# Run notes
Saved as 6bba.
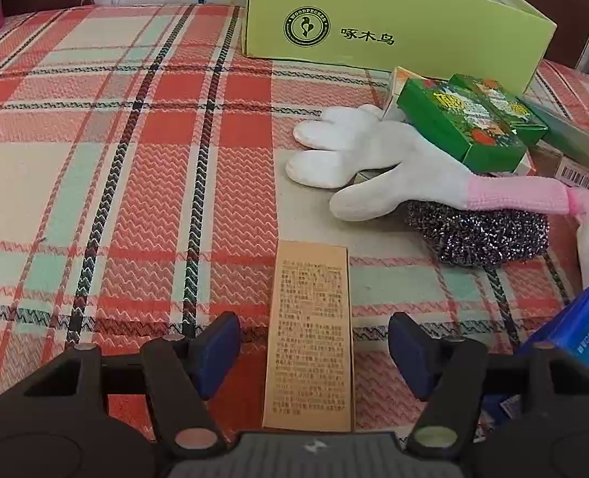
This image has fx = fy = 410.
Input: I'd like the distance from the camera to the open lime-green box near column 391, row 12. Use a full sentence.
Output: From the lens, the open lime-green box near column 391, row 12 is about 0.277 metres away.
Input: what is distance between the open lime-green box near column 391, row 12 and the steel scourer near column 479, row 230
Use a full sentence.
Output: The distance separating the open lime-green box near column 391, row 12 and the steel scourer near column 479, row 230 is roughly 0.201 metres.
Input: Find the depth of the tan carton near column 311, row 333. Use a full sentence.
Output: The distance between the camera and the tan carton near column 311, row 333 comes out to 0.139 metres.
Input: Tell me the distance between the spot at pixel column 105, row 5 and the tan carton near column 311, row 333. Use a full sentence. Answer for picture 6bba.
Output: The segment joining the spot at pixel column 105, row 5 and the tan carton near column 311, row 333 has a length of 0.441 metres.
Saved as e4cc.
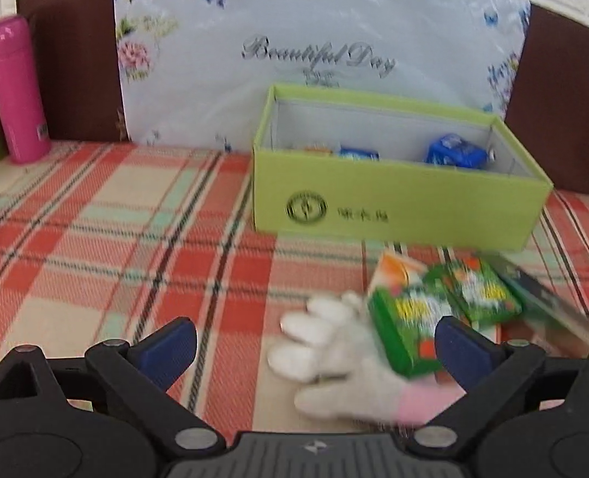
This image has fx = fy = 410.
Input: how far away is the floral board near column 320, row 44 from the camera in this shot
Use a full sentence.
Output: Judging by eye, the floral board near column 320, row 44 is 0.414 metres from the camera.
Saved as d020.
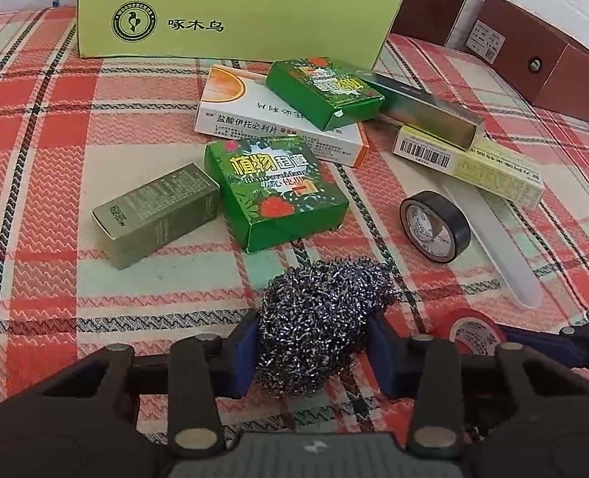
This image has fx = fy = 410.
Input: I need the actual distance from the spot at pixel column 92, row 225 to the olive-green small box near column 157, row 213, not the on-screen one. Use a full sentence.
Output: The actual distance between the spot at pixel column 92, row 225 and the olive-green small box near column 157, row 213 is close to 0.042 metres.
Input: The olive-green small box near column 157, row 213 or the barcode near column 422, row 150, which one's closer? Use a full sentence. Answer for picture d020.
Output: Between the barcode near column 422, row 150 and the olive-green small box near column 157, row 213, the lens is nearest to the olive-green small box.
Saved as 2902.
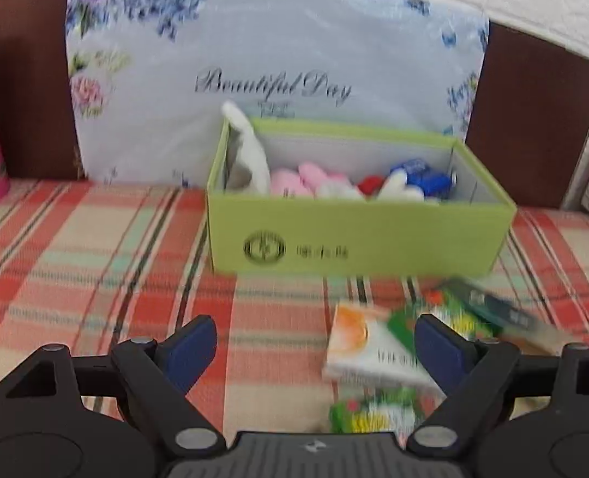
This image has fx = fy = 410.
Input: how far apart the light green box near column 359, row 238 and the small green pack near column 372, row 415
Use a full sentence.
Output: The distance separating the light green box near column 359, row 238 and the small green pack near column 372, row 415 is roughly 0.154 metres.
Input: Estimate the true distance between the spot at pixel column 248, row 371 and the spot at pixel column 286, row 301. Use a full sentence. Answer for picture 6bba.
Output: The 3D distance between the spot at pixel column 248, row 371 and the spot at pixel column 286, row 301 comes to 0.034 metres.
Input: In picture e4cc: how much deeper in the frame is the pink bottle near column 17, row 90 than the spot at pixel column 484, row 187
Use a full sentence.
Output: The camera's distance to the pink bottle near column 17, row 90 is greater than its distance to the spot at pixel column 484, row 187 by 0.064 metres.
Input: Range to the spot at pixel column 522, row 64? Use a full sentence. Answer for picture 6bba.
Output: From the lens, the spot at pixel column 522, row 64 is about 0.315 metres away.
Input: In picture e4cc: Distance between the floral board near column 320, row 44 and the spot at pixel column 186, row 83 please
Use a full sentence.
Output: Measured in 3D, the distance from the floral board near column 320, row 44 to the spot at pixel column 186, row 83 is 0.165 metres.
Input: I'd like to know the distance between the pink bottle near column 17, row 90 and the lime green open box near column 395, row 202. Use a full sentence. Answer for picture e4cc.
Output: The lime green open box near column 395, row 202 lies at a distance from the pink bottle near column 17, row 90 of about 0.464 metres.
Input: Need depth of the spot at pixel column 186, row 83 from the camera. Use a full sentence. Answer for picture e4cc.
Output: The z-distance from the camera to the spot at pixel column 186, row 83 is 0.448 metres.
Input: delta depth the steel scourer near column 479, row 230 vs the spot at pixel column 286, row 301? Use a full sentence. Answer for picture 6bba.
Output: The depth of the steel scourer near column 479, row 230 exceeds that of the spot at pixel column 286, row 301 by 0.033 metres.
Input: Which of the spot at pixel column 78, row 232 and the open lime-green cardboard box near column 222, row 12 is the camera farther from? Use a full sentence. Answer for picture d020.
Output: In terms of distance to the camera, between the spot at pixel column 78, row 232 and the open lime-green cardboard box near column 222, row 12 the larger belongs to the open lime-green cardboard box near column 222, row 12.
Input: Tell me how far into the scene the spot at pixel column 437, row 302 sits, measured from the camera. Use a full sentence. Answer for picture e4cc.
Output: The z-distance from the camera to the spot at pixel column 437, row 302 is 0.269 metres.
